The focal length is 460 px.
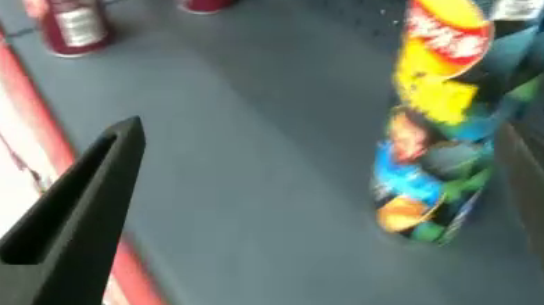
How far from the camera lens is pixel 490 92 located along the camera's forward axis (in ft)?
0.648

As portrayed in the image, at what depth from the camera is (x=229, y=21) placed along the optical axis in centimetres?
48.2

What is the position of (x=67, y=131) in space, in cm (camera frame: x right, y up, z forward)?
(-16.5, 1.7, 37.2)

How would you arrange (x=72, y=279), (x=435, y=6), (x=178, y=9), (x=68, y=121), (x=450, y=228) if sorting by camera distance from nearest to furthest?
(x=72, y=279) → (x=435, y=6) → (x=450, y=228) → (x=68, y=121) → (x=178, y=9)

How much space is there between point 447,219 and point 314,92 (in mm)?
178

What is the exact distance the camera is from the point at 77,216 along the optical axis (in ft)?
0.285

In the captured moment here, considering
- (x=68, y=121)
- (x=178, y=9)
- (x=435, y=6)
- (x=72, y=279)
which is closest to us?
(x=72, y=279)

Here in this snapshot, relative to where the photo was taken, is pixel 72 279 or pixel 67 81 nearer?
pixel 72 279

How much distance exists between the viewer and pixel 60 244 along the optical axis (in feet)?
0.264

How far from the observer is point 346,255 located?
0.297 meters

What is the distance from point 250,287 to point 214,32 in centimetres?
28.2

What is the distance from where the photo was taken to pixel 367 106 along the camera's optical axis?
1.298ft

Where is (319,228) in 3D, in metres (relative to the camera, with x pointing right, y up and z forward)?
(0.033, -0.052, 0.311)

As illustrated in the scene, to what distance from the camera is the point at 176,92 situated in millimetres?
405

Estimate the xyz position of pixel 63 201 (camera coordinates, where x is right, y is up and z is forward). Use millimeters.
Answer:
(-41, -10, 91)

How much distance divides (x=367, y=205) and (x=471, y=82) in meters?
0.147

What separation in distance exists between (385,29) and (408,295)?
0.262 meters

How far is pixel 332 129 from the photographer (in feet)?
1.235

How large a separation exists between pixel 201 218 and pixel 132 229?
46 mm

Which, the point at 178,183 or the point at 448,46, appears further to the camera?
the point at 178,183

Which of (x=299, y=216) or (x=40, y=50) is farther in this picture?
(x=40, y=50)

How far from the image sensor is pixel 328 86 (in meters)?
0.413

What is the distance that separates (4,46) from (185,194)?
0.271m
